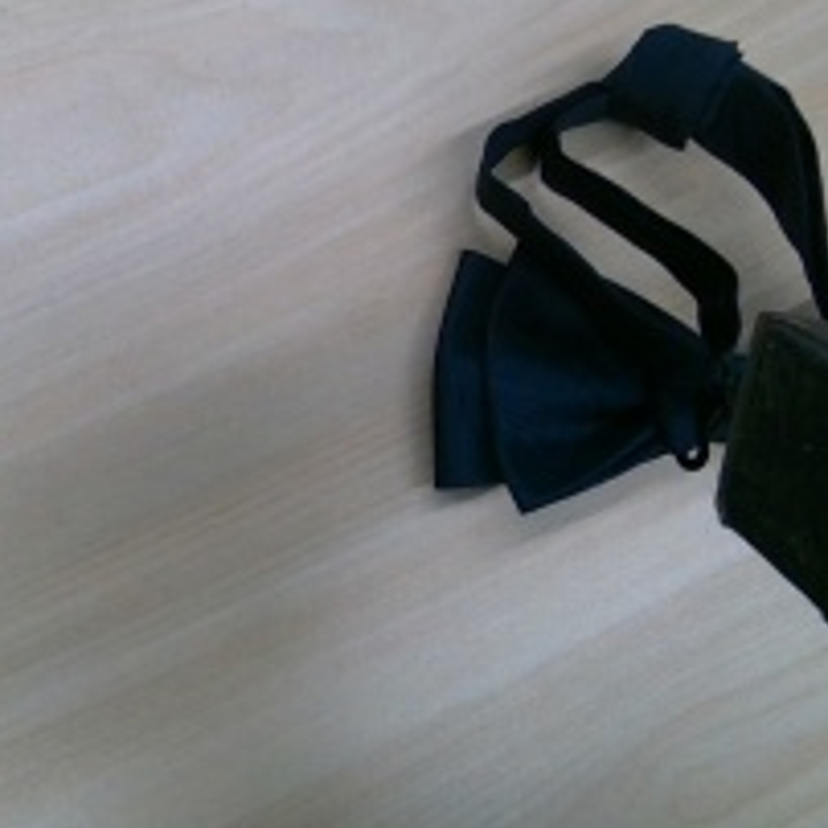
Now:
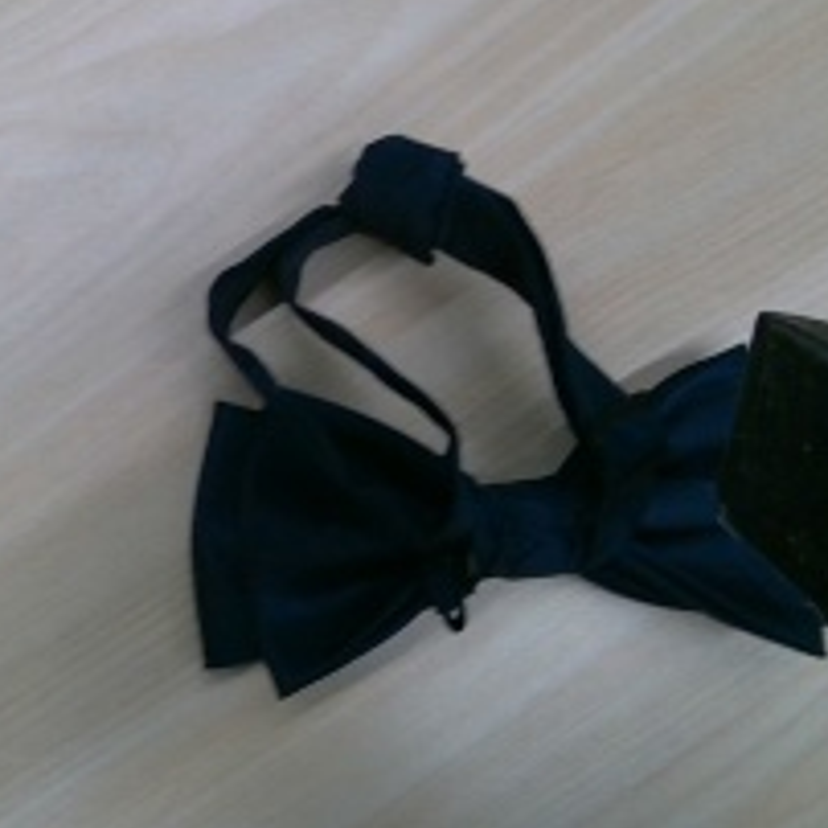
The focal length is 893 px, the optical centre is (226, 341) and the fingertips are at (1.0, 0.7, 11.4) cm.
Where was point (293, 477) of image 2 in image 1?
[540, 323]
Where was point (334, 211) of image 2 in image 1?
[603, 87]
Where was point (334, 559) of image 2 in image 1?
[575, 400]
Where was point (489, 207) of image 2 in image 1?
[765, 95]
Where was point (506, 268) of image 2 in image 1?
[760, 162]
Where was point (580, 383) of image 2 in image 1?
out of view
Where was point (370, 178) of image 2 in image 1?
[646, 59]
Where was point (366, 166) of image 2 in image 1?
[643, 48]
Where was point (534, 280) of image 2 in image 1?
[799, 169]
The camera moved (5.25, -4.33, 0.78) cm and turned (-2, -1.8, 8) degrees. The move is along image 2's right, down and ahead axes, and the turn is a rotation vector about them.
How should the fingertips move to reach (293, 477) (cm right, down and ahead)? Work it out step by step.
In image 1: (540, 323)
Lens distortion: small
Without the rotation = (540, 323) rotated by (2, 1.8, -8) degrees = (565, 245)
Disparity in x = 565 - 293 = 272 px
Pixels from centre = 565 - 226 = 339 px
Depth = (focal length * move right - pixels from centre * move ahead) / disparity = (893 * 5.25 - 339 * 0.78) / 272 = (4688.25 - 264.42) / 272 = 4423.83 / 272 = 16.3 cm
Right of the camera = (x - centre x) * depth / focal length = (293 - 226) * 16.3 / 893 = 1.2 cm
Down from the camera = (y - centre y) * depth / focal length = (477 - 341) * 16.3 / 893 = 2.5 cm
From the fingertips = (right, down, depth) - fingertips = (1.2, 2.5, 16.3) - (1.0, 0.7, 11.4) = (0.2, 1.8, 4.9) cm
Would closing now pinch that exact spot? no
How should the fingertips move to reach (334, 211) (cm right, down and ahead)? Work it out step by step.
In image 1: (603, 87)
Lens distortion: small
Without the rotation = (603, 87) rotated by (2, 1.8, -8) degrees = (599, -4)
Disparity in x = 599 - 334 = 265 px
Pixels from centre = 599 - 226 = 373 px
Depth = (focal length * move right - pixels from centre * move ahead) / disparity = (893 * 5.25 - 373 * 0.78) / 265 = (4688.25 - 290.94) / 265 = 4397.31 / 265 = 16.6 cm
Right of the camera = (x - centre x) * depth / focal length = (334 - 226) * 16.6 / 893 = 2.0 cm
Down from the camera = (y - centre y) * depth / focal length = (211 - 341) * 16.6 / 893 = -2.4 cm
From the fingertips = (right, down, depth) - fingertips = (2.0, -2.4, 16.6) - (1.0, 0.7, 11.4) = (1.0, -3.1, 5.2) cm
Would closing now pinch that exact spot? no
